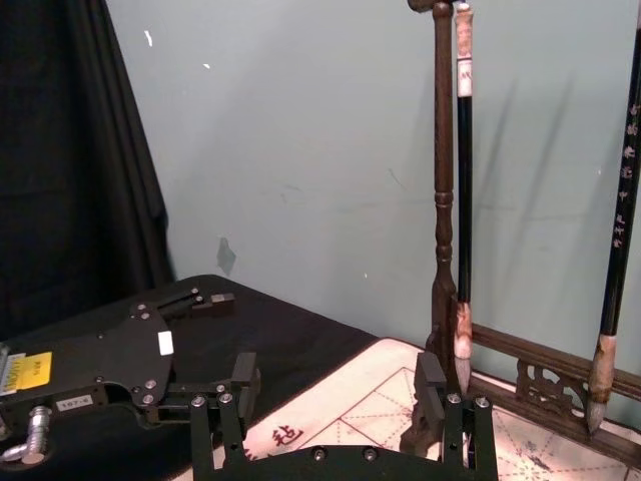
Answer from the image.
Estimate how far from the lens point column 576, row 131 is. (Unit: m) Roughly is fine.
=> It's roughly 0.31 m from the lens.
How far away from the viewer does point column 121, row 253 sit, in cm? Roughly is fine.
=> The camera is 83 cm from point column 121, row 253.
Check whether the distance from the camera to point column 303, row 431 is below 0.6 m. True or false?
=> True.
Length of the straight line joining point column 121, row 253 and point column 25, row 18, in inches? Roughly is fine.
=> Straight line: 18 in.
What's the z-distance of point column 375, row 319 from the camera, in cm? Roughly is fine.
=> Roughly 51 cm from the viewpoint.
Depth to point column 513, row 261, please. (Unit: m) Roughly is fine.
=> Roughly 0.37 m.
